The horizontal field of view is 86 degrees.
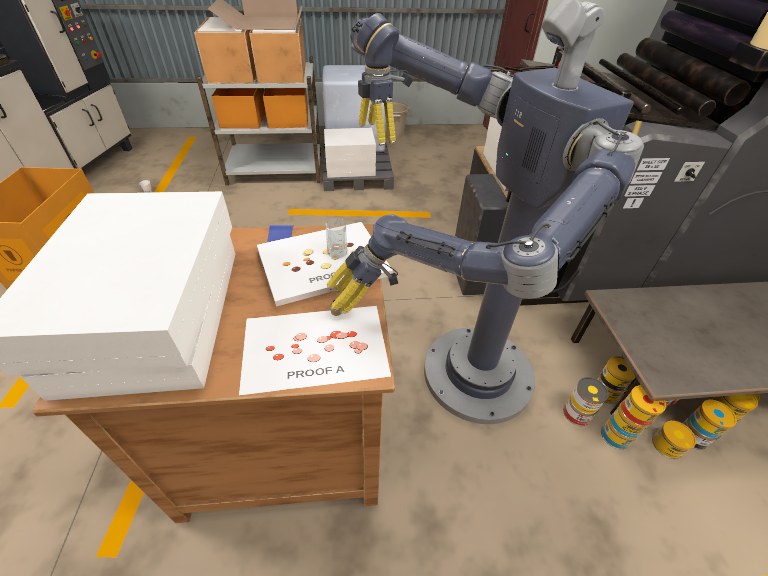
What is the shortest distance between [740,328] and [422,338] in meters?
1.453

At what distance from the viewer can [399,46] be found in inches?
49.66

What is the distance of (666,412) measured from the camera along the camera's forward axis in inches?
76.52

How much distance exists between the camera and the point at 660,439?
1.783m

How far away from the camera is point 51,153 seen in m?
2.929

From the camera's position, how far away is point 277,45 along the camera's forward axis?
8.758 ft

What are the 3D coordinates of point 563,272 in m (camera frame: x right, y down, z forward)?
(1.019, -0.088, 2.332)

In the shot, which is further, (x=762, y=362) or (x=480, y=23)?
(x=480, y=23)

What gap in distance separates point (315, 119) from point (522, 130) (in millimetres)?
2378

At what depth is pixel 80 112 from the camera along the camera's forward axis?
122.90 inches

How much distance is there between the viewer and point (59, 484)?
5.386 ft

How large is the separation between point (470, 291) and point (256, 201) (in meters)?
1.791

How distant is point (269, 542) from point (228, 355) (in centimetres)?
90.5

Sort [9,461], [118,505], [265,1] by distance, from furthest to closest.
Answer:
[265,1], [9,461], [118,505]

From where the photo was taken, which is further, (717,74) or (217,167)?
(217,167)

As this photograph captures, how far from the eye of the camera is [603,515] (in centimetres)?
161.2

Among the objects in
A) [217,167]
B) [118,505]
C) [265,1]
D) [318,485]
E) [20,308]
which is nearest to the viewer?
[20,308]

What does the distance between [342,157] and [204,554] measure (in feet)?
8.449

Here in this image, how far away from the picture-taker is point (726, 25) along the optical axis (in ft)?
6.032

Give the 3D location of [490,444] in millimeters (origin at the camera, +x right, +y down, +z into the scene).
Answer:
(469, 689, 1808)

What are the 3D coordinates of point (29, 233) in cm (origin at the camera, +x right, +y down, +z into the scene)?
(-181.4, -27.9, 210.2)

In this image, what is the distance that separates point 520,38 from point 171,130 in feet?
10.817

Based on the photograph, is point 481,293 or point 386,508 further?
point 481,293
